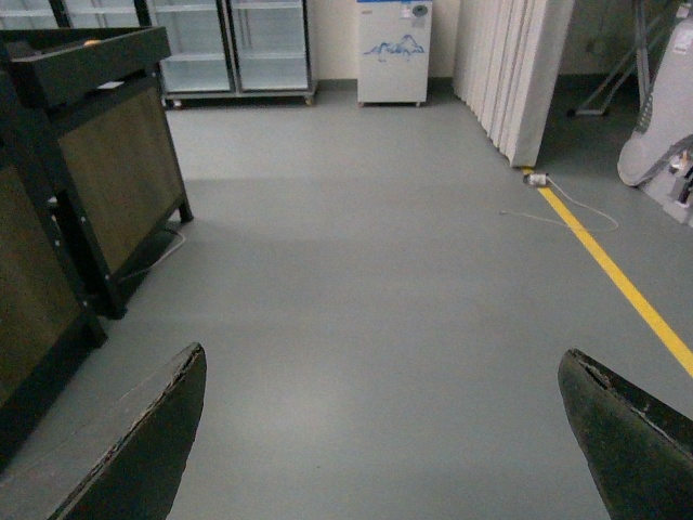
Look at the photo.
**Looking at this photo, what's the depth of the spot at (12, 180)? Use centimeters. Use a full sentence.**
The spot at (12, 180) has a depth from the camera of 91.2 centimeters.

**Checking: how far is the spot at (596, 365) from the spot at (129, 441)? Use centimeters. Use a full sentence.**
In the real scene, the spot at (596, 365) and the spot at (129, 441) are separated by 9.0 centimeters, point to point.

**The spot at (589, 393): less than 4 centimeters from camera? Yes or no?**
no

